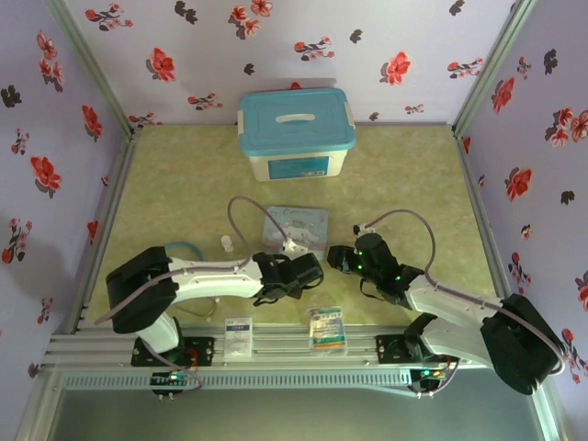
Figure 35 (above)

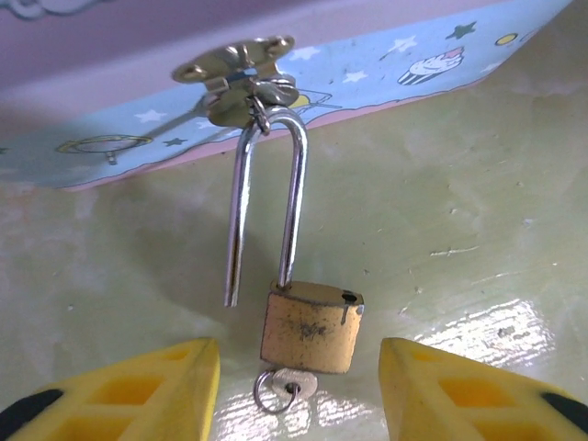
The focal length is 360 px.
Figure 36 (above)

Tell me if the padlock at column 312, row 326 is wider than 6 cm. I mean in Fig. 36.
No

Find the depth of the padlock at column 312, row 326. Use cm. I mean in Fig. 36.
Roughly 11.0 cm

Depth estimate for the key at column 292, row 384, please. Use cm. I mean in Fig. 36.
Roughly 12.6 cm

